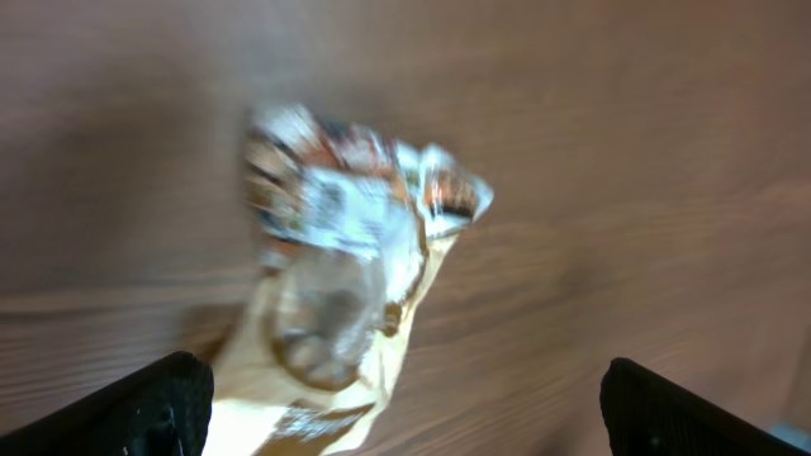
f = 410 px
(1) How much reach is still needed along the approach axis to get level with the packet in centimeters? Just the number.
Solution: 12.6
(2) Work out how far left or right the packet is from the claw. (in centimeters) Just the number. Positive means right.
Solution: -2.2
